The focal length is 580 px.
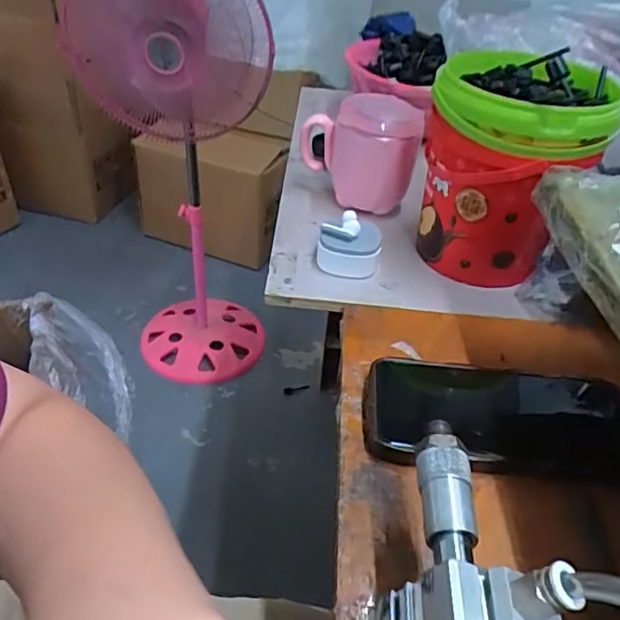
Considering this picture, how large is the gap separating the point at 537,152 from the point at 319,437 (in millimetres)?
972

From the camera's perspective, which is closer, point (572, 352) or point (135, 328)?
point (572, 352)

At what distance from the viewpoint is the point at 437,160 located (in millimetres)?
466

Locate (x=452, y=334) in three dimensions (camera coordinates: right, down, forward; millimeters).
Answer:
(109, 19, 443)

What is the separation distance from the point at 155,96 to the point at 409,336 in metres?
0.790

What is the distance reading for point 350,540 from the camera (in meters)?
0.305

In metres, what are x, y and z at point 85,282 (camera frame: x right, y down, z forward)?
(-0.694, -0.084, 1.760)

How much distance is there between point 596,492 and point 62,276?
1.727 m

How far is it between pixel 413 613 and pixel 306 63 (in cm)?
149.8

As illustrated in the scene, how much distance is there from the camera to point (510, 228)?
17.85 inches

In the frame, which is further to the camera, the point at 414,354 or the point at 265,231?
the point at 265,231

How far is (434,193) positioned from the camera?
0.480m

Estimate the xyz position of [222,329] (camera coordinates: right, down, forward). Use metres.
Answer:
(-0.221, 0.051, 1.443)

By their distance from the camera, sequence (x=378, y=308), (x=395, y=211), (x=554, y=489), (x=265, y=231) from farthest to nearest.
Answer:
(x=265, y=231) → (x=395, y=211) → (x=378, y=308) → (x=554, y=489)

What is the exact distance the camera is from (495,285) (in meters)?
0.497

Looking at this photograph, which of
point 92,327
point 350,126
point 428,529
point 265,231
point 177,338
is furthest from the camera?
point 265,231

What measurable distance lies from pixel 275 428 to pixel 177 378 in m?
0.260

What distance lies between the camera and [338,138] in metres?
0.541

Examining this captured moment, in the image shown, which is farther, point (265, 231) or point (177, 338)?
point (265, 231)

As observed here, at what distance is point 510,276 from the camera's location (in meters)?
0.490

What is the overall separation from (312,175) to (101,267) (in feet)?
4.399

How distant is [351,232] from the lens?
0.478 m

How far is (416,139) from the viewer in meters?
0.524
